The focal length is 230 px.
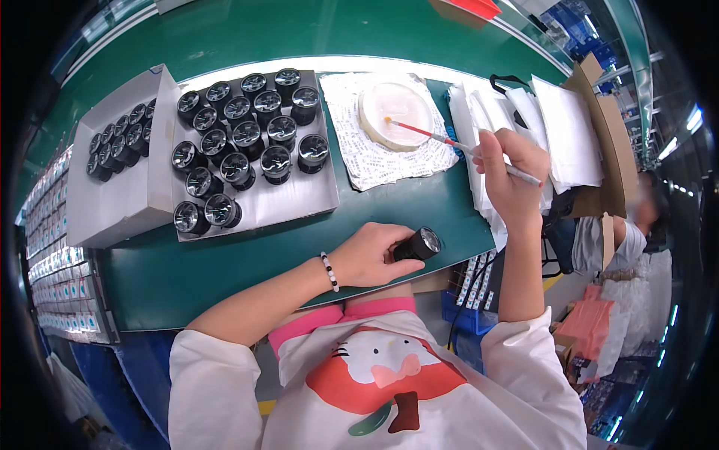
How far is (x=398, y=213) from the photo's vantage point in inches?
12.82

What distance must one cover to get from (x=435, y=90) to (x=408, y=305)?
18.77 inches

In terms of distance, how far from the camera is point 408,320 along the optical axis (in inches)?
18.36

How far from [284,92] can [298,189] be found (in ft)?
0.46

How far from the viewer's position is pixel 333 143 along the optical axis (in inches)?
11.95

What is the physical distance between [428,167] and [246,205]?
0.888ft

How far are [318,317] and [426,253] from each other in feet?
0.95

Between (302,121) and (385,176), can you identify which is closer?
(302,121)

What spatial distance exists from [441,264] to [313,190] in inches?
8.79

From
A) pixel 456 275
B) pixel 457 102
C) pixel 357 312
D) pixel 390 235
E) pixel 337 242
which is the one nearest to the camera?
pixel 390 235

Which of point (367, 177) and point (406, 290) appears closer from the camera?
point (367, 177)

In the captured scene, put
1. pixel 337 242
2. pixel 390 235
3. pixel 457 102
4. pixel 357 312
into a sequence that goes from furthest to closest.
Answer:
pixel 357 312 → pixel 457 102 → pixel 337 242 → pixel 390 235

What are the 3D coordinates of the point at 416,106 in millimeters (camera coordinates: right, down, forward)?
(80, -201, 336)

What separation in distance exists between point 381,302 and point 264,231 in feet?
1.13

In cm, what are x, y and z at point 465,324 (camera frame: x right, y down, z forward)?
(50.2, 49.1, 104.0)

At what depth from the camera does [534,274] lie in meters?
0.21

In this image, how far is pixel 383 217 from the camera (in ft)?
1.05

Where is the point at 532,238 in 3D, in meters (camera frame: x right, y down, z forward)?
(0.162, 0.009, 0.185)

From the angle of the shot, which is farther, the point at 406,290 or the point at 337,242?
the point at 406,290

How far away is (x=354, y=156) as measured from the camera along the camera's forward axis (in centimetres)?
31.0

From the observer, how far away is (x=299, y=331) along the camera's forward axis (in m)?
0.41

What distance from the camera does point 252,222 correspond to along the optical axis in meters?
0.26

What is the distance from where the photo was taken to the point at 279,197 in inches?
10.77
